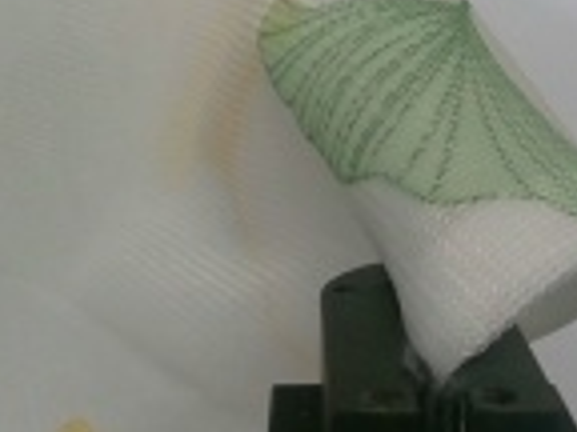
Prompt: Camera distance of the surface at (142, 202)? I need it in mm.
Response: about 180 mm

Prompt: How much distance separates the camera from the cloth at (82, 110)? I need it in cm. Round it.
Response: about 19 cm

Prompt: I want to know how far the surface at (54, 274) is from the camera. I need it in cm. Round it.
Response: about 19 cm

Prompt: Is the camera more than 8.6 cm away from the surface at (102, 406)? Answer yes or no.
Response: yes

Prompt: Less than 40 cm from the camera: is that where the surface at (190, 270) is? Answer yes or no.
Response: yes

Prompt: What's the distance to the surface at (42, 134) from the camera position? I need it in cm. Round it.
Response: about 19 cm

